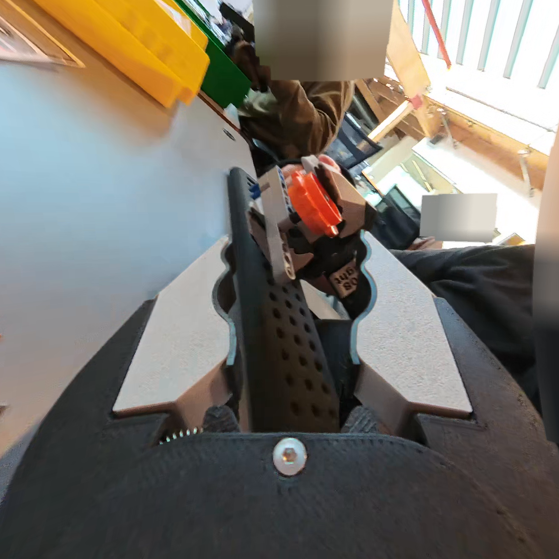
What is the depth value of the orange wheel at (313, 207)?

13.3 cm

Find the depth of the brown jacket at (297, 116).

90.2 cm

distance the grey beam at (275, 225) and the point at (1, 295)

13.5 cm

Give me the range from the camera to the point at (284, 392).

21.7 cm

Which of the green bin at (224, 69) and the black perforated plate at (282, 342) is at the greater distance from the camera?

the green bin

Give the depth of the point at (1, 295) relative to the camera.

14.5 cm

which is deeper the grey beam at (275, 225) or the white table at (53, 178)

the white table

